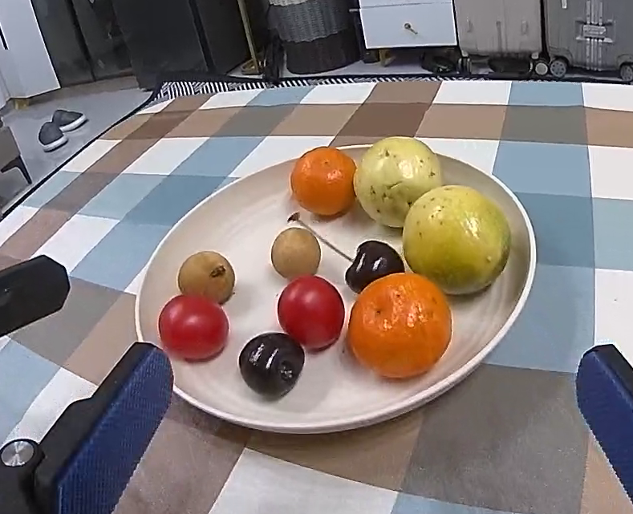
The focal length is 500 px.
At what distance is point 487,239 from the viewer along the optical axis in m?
0.21

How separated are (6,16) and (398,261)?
402.6 cm

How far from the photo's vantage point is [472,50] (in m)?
1.65

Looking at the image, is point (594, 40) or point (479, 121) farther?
point (594, 40)

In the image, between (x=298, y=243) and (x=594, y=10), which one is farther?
(x=594, y=10)

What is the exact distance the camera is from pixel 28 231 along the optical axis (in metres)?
0.43

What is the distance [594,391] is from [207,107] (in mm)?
543

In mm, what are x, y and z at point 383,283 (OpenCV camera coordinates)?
(29, 12, 214)

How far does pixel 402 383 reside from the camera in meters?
0.21

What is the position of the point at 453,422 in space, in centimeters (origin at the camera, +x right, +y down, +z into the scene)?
(5.7, 7.2, 19.7)

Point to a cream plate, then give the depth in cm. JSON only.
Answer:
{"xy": [224, 232], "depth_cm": 32.8}

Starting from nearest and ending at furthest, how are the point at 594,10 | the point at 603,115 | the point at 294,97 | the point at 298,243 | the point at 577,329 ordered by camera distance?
the point at 577,329 → the point at 298,243 → the point at 603,115 → the point at 294,97 → the point at 594,10

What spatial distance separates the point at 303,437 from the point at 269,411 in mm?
19

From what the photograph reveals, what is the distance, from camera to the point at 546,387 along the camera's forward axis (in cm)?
19.6

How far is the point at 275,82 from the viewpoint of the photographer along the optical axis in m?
2.02

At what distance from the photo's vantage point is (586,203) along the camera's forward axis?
0.28 metres

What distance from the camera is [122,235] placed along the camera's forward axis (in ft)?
1.24

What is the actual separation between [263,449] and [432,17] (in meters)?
1.82
